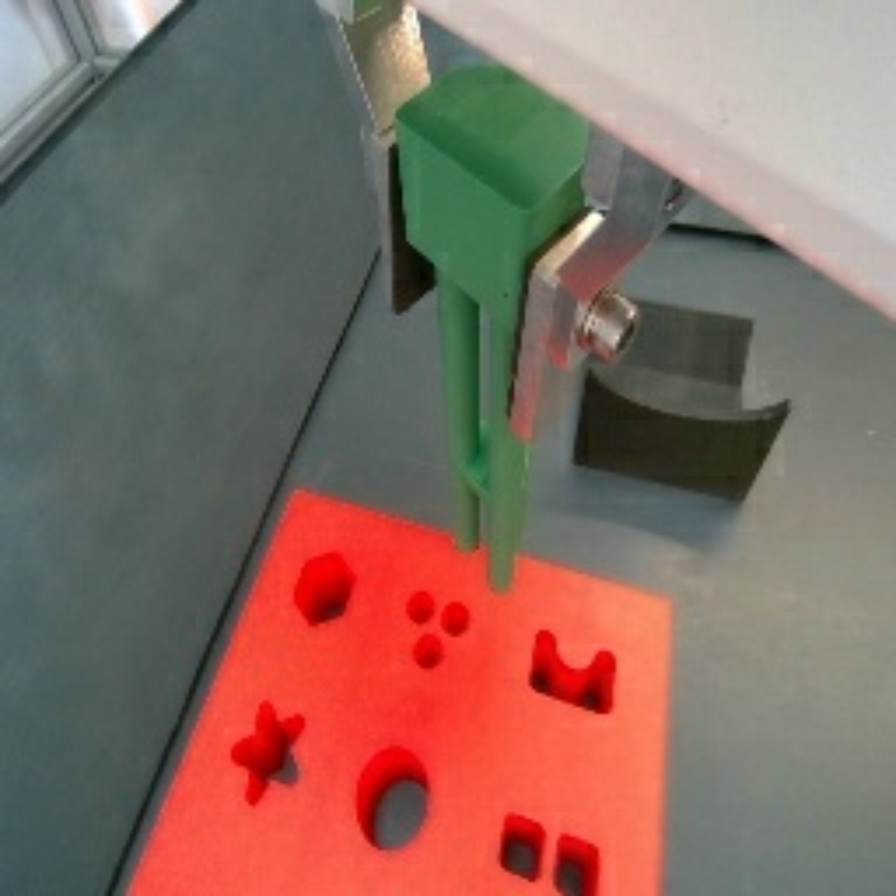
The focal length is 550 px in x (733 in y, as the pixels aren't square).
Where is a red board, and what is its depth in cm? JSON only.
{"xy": [530, 719], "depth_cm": 27.5}
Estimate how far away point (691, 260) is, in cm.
50.0
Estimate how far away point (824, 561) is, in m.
0.356
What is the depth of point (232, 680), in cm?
29.5
